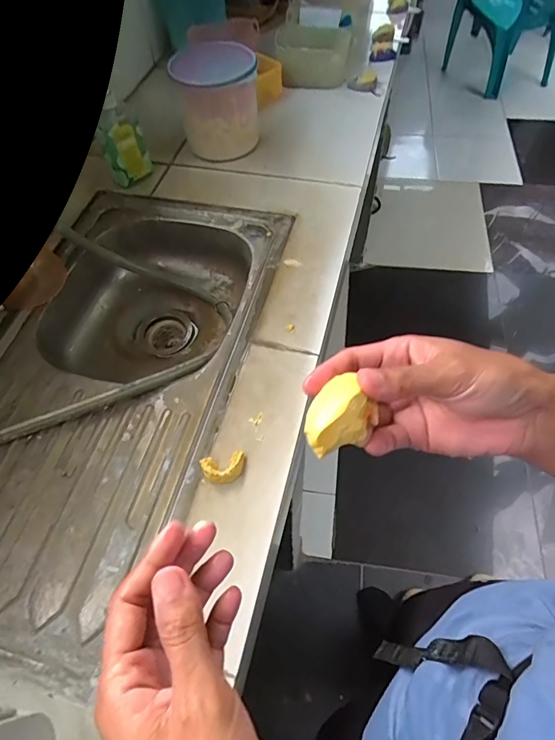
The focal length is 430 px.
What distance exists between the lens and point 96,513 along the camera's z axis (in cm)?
53.1

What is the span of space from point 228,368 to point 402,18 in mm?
1249

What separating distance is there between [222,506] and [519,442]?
1.179 feet

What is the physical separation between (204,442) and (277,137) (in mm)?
726

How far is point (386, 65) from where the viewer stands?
105.9 cm

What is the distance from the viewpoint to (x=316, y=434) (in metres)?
0.235

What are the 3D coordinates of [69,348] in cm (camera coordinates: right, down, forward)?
(-36.1, -3.7, 75.6)

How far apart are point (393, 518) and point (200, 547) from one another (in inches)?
46.67

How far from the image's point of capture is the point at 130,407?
2.006 feet

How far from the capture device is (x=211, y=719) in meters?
0.171

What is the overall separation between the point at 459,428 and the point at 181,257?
718 mm

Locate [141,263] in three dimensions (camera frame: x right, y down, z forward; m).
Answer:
(-0.275, -0.215, 0.876)

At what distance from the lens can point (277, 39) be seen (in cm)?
98.3

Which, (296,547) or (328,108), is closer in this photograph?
(328,108)

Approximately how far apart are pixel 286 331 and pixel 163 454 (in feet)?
0.834

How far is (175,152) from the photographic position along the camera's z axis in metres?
0.912

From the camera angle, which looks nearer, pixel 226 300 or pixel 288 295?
pixel 288 295

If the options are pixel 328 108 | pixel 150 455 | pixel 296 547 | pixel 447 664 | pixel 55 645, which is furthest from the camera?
pixel 296 547

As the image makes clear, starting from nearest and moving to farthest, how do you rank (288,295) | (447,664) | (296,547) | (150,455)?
(447,664)
(150,455)
(288,295)
(296,547)

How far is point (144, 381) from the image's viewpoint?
0.606 m

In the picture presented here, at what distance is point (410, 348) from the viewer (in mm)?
283

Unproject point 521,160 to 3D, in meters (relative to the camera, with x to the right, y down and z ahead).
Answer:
(1.220, -1.049, 2.177)
